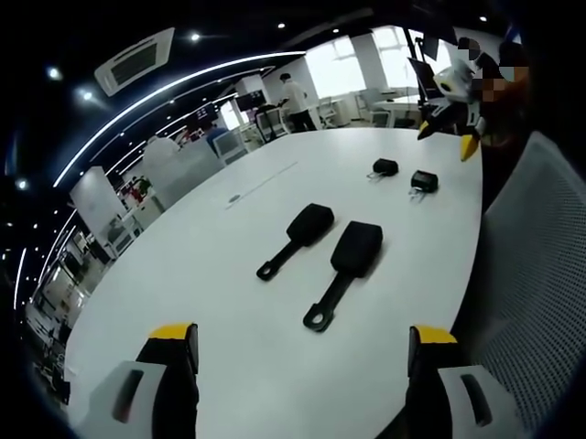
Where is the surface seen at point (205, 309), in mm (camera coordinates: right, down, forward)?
(-157, 121, 267)

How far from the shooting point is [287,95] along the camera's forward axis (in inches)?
115.56

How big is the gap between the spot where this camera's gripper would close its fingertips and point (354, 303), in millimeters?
111

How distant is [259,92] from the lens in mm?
3039

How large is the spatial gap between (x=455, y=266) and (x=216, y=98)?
22.377 ft

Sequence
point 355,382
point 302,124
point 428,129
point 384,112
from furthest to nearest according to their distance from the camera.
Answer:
point 302,124
point 384,112
point 428,129
point 355,382

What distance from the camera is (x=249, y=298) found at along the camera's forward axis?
26.2 cm

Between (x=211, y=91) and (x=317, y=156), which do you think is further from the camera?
(x=211, y=91)

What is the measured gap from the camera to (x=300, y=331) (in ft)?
0.667

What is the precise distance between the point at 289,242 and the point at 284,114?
3653 mm

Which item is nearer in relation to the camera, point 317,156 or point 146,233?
point 317,156

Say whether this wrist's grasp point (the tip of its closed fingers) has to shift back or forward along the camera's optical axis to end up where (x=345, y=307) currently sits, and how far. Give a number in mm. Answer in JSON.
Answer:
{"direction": "forward", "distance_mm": 93}

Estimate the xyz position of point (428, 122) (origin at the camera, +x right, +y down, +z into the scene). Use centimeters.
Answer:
(23.3, -20.8, 25.9)

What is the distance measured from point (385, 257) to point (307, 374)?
0.174 metres

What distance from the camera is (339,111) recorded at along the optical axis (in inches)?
139.84

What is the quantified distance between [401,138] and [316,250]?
553 mm

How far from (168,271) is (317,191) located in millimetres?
408

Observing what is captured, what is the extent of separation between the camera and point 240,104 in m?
2.949

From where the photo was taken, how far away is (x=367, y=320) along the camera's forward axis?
0.188 metres

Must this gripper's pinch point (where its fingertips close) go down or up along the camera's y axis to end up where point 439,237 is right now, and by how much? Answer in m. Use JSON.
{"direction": "up", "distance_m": 0.054}

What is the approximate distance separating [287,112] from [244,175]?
3.198 meters

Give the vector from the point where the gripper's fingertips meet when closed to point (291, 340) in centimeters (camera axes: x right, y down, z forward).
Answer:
(-1.6, 6.2, 8.1)

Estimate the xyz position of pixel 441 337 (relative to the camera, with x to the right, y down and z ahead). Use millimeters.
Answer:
(73, 54, 72)

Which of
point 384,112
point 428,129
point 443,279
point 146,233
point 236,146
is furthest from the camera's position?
point 236,146

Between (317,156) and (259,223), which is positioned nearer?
(259,223)

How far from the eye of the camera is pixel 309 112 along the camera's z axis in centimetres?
317.0

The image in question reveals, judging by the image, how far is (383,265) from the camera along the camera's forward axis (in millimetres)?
234
